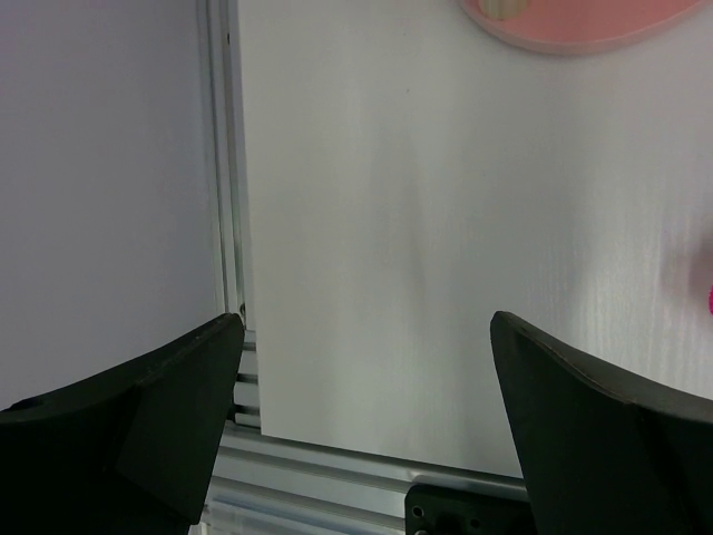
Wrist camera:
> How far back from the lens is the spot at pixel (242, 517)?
about 37.8 cm
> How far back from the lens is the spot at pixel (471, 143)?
about 27.8 cm
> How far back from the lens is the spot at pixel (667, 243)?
about 24.2 cm
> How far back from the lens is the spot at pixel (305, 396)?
about 34.5 cm
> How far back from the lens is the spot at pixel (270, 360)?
about 35.5 cm
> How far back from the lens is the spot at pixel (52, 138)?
about 28.7 cm
